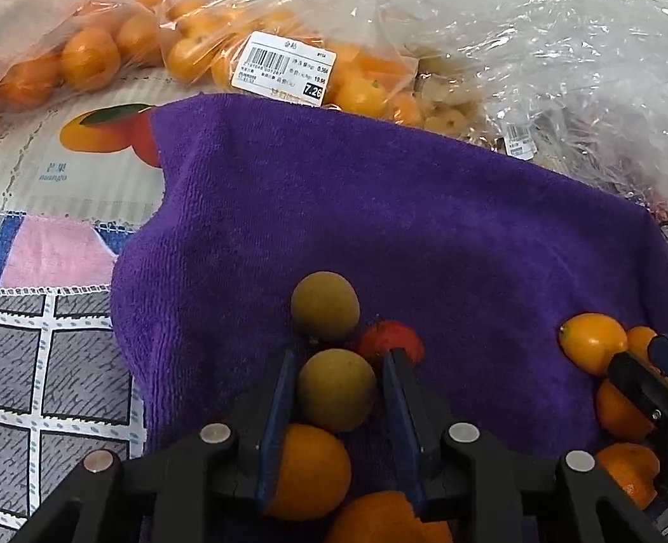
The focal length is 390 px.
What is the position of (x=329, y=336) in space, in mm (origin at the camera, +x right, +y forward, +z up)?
(-2, 138, -23)

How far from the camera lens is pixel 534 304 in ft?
0.632

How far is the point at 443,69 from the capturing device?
0.232 m

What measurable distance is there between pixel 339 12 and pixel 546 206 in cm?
17.4

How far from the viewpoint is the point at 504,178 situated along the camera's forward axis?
20.4 centimetres

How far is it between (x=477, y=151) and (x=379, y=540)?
7.31 inches

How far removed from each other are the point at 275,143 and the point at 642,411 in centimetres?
20.5

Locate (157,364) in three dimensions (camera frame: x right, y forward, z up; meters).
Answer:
(-0.048, 0.097, -0.026)

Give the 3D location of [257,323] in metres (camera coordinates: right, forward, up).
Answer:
(-0.028, 0.138, -0.019)

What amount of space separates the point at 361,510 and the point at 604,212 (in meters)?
0.252

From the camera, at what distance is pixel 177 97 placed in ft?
0.668

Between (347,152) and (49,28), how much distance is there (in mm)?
165

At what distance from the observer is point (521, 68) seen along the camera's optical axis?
0.663 feet

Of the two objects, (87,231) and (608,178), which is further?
(608,178)

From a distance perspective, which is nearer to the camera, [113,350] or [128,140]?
[113,350]

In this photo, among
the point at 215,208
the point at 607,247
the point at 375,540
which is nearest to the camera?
the point at 375,540

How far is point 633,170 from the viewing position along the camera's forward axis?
0.231 meters

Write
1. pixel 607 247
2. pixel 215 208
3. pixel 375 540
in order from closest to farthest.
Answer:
pixel 375 540 < pixel 215 208 < pixel 607 247

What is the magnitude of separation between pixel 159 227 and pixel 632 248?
0.313 m

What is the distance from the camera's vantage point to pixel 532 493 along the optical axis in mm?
62

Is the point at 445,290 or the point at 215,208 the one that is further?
the point at 445,290

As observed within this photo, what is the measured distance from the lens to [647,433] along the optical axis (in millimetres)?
143

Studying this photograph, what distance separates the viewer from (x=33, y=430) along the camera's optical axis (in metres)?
0.099
